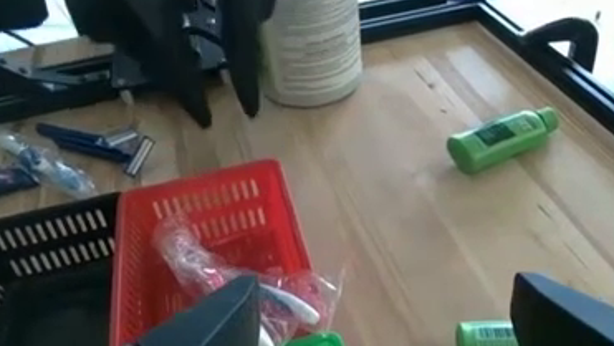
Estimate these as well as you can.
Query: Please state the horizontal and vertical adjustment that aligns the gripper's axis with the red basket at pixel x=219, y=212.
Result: 104 mm left, 92 mm down.
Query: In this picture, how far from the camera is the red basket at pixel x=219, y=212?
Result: Approx. 395 mm.
